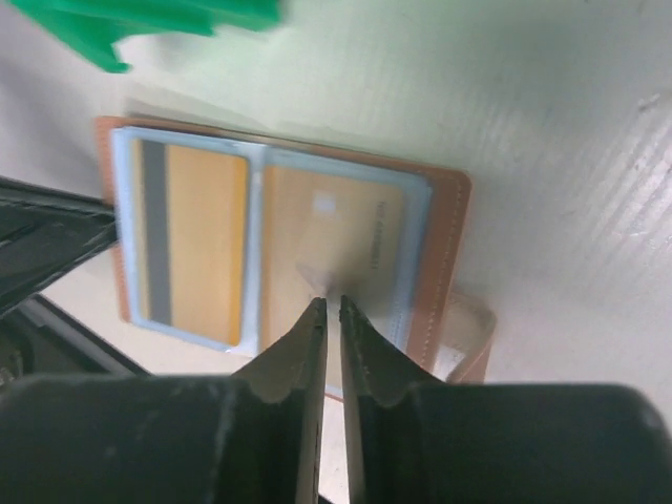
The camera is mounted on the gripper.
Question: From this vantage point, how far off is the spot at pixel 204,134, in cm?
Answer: Estimated at 16.8 centimeters.

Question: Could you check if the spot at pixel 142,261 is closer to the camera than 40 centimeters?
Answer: Yep

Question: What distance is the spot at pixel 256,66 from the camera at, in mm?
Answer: 153 millimeters.

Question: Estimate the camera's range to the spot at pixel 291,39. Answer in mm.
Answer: The depth is 142 millimeters.

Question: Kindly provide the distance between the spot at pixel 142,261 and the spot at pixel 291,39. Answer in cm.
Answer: approx 11.6 centimeters

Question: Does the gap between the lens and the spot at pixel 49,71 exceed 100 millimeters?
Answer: Yep

